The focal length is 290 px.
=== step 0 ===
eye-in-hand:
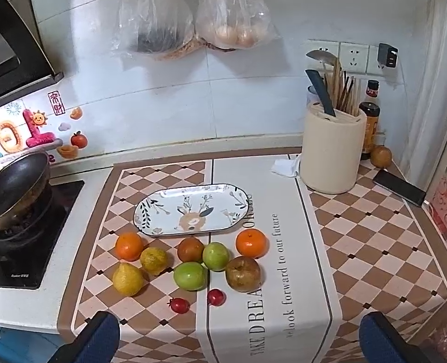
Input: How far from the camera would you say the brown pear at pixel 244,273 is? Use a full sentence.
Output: The distance from the camera to the brown pear at pixel 244,273 comes out to 19.3 inches.
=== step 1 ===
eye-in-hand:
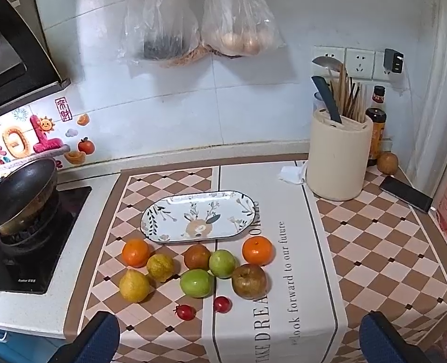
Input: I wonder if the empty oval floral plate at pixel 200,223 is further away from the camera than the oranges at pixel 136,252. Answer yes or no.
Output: Yes.
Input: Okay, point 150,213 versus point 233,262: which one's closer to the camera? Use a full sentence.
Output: Between point 150,213 and point 233,262, the one more in the foreground is point 233,262.
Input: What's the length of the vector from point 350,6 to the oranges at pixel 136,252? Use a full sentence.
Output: In the real scene, point 350,6 and the oranges at pixel 136,252 are separated by 31.3 inches, point to point.
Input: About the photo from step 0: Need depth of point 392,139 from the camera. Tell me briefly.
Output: Point 392,139 has a depth from the camera of 33.8 inches.
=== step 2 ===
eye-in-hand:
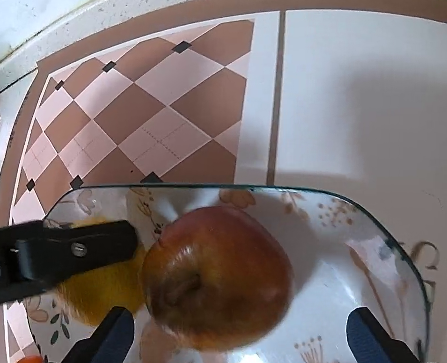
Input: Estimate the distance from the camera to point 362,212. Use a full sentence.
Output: Seen from the camera, point 362,212 lies at a depth of 4.7 inches.
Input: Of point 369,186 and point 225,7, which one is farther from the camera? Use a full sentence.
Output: As for point 225,7 and point 369,186, the farther away is point 225,7.
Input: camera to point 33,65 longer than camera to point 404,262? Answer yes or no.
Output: Yes.
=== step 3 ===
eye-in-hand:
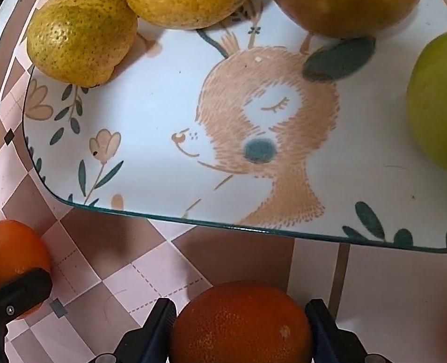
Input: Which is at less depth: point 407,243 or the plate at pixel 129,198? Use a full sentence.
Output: Comparing how far point 407,243 and the plate at pixel 129,198 are from the camera, the nearer is point 407,243.
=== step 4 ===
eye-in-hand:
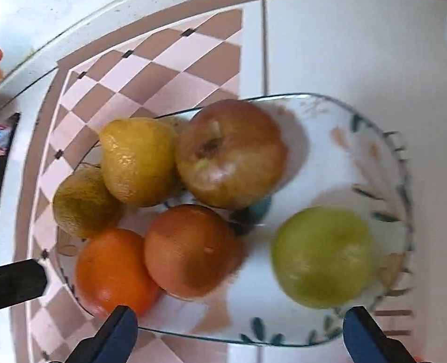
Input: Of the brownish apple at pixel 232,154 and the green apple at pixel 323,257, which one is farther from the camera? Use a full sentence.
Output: Of the green apple at pixel 323,257 and the brownish apple at pixel 232,154, the camera is farther from the brownish apple.
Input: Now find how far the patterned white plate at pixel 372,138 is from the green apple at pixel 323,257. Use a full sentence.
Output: A straight line from the green apple at pixel 323,257 to the patterned white plate at pixel 372,138 would be 3.4 inches long.
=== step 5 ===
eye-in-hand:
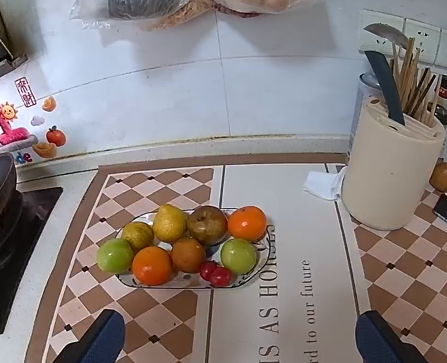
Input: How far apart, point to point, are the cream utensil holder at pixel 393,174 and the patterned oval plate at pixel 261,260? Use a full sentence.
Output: The real-world distance between the cream utensil holder at pixel 393,174 and the patterned oval plate at pixel 261,260 is approximately 9.8 inches.
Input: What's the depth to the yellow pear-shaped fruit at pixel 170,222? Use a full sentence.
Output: The estimated depth of the yellow pear-shaped fruit at pixel 170,222 from the camera is 18.1 inches.
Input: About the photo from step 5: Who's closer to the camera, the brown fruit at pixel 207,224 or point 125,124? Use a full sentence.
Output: The brown fruit at pixel 207,224 and point 125,124 differ in depth, and the closer of them is the brown fruit at pixel 207,224.
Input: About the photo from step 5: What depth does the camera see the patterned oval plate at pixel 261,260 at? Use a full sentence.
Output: The camera depth at the patterned oval plate at pixel 261,260 is 16.9 inches.
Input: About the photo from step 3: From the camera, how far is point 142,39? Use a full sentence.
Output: From where the picture was taken, point 142,39 is about 5.8 inches away.
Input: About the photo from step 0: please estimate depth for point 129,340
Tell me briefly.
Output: Measured from the camera, point 129,340 is 18.9 inches away.
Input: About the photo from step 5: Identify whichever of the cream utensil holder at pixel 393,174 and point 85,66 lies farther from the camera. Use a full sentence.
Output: Of the two, the cream utensil holder at pixel 393,174 and point 85,66, the farther is point 85,66.
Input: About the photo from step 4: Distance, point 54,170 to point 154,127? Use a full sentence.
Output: The vector from point 54,170 to point 154,127 has a length of 8.1 inches.
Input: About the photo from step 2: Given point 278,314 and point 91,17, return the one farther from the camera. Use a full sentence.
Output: Checking point 278,314 against point 91,17, the farther from the camera turns out to be point 91,17.
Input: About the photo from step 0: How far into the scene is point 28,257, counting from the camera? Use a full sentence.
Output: The estimated depth of point 28,257 from the camera is 24.8 inches.
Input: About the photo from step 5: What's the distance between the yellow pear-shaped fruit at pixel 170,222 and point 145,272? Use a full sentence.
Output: From the yellow pear-shaped fruit at pixel 170,222 to point 145,272 it is 3.6 inches.
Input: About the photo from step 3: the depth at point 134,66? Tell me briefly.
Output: Along the camera's viewing axis, point 134,66 is 5.8 inches out.
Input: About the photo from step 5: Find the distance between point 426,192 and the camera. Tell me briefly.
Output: The picture puts point 426,192 at a depth of 20.7 inches.
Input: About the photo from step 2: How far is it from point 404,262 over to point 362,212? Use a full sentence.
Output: The actual distance between point 404,262 and point 362,212 is close to 1.2 inches.
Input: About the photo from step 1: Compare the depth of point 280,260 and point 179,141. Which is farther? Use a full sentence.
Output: Seen from the camera, of point 280,260 and point 179,141 the further one is point 179,141.
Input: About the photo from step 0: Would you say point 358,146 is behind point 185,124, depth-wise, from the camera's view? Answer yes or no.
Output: No.
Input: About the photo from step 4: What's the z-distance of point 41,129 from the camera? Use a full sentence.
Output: Relative to the camera, point 41,129 sits at a depth of 13.9 inches.
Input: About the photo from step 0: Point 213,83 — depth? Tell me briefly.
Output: The range from the camera to point 213,83 is 30.2 inches.
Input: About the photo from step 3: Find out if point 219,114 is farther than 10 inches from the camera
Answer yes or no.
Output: No.
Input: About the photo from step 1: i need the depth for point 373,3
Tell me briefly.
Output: The depth of point 373,3 is 22.9 inches.
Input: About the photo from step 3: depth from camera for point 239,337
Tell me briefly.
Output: Along the camera's viewing axis, point 239,337 is 3.0 inches out.
